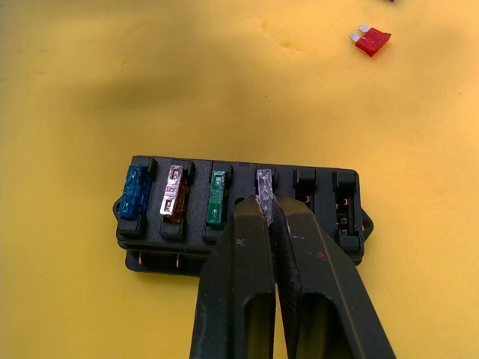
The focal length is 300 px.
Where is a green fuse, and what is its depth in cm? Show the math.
Pixel: (217, 209)
Edges: (215, 225), (220, 171)
Size in the image = √((220 − 215)² + (225 − 171)²) = 54 px
Real size ≈ 2.2 cm
Distance = focal length × real size / size in the image = 300 × 2.2 / 54 = 12.2 cm
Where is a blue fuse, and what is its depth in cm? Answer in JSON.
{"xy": [137, 187], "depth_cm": 11.7}
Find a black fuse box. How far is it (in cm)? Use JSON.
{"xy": [160, 244], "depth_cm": 11.3}
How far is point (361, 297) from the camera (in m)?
0.060
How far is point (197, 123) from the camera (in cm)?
15.6
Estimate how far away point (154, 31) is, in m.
0.177
